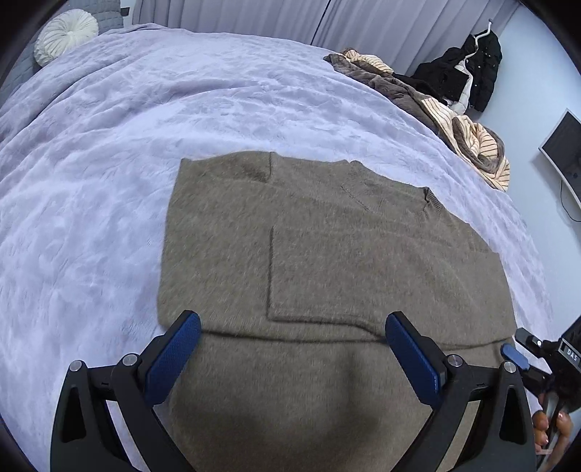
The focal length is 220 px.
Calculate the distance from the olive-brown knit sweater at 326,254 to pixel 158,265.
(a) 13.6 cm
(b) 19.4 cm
(a) 13.6 cm
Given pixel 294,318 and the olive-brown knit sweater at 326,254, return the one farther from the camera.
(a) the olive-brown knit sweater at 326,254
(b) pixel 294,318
(a) the olive-brown knit sweater at 326,254
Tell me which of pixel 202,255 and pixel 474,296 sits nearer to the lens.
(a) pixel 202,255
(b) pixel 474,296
(a) pixel 202,255
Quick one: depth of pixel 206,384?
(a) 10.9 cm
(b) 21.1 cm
(a) 10.9 cm
